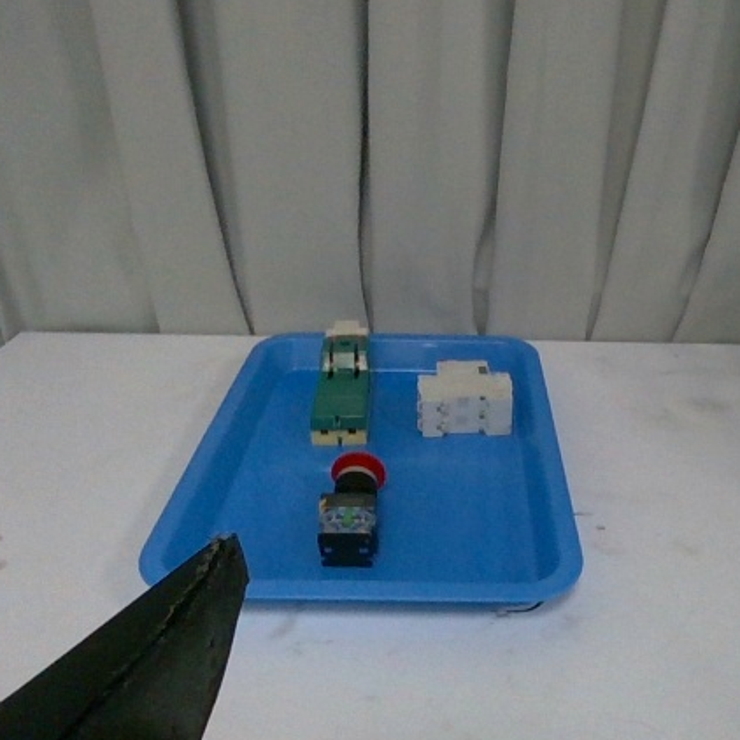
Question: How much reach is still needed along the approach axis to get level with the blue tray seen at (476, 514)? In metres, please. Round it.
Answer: about 0.31 m

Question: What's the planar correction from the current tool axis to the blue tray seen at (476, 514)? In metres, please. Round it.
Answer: 0.01 m to the right, then 0.25 m down

